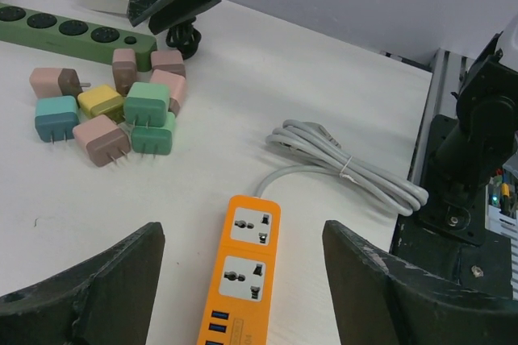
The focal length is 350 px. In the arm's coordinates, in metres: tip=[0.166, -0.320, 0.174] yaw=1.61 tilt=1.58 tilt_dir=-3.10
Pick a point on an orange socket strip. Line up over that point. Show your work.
Orange socket strip: pixel (233, 330)
Spot straight below the gripper: (226, 328)
Error right in the picture ≈ 0.006 m
Error up in the picture ≈ -0.002 m
Picture right, in the arm's axes = (cos(yaw), sin(yaw)) = (cos(1.61), sin(1.61)) = (-0.039, 0.999)
Picture up, in the arm's axes = (-sin(yaw), cos(yaw)) = (-0.999, -0.039)
Move = error right × picture right + error up × picture up = 0.006 × (-0.039, 0.999) + (-0.002) × (-0.999, -0.039) = (0.002, 0.006) m
Goal = tip + move = (0.166, -0.320) + (0.002, 0.006) = (0.168, -0.314) m
Distance to move = √(0.002² + 0.006²) = 0.006 m
Lined up to begin with (within 0.02 m)? 0.006 < 0.02, so yes
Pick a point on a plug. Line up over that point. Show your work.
Plug: pixel (55, 109)
Spot straight below the gripper: (226, 328)
Error right in the picture ≈ -0.190 m
Error up in the picture ≈ 0.222 m
Picture right, in the arm's axes = (cos(yaw), sin(yaw)) = (cos(1.61), sin(1.61)) = (-0.039, 0.999)
Picture up, in the arm's axes = (-sin(yaw), cos(yaw)) = (-0.999, -0.039)
Move = error right × picture right + error up × picture up = -0.190 × (-0.039, 0.999) + 0.222 × (-0.999, -0.039) = (-0.214, -0.198) m
Goal = tip + move = (0.166, -0.320) + (-0.214, -0.198) = (-0.048, -0.518) m
Distance to move = √((-0.214)² + (-0.198)²) = 0.292 m
Lined up to begin with (within 0.02 m)? 0.292 ≥ 0.02, so no
